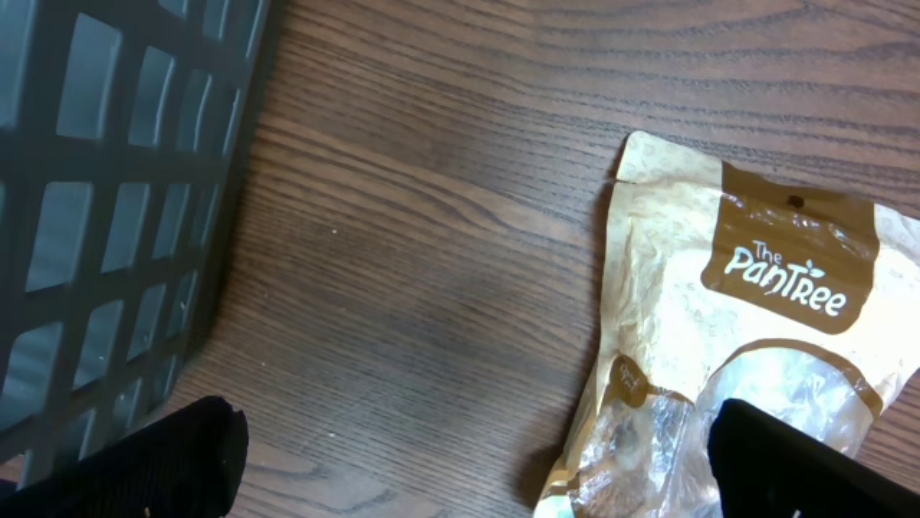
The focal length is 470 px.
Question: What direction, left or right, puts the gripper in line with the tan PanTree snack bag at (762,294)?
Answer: right

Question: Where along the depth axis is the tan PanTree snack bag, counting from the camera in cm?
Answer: 19.4 cm

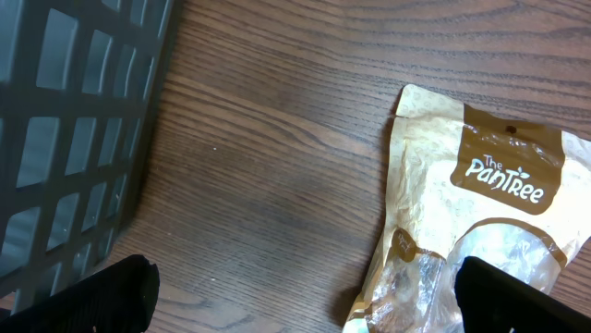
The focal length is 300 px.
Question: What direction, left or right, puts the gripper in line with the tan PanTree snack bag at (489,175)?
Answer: right

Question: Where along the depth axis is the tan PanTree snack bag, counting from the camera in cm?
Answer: 19.2 cm

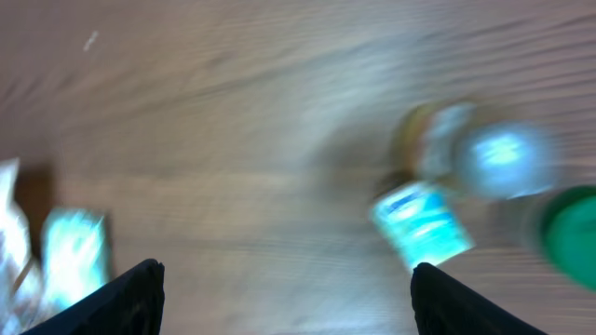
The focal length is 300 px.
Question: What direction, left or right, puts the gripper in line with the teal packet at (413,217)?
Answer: right

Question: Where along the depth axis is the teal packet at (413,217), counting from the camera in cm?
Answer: 26.1 cm

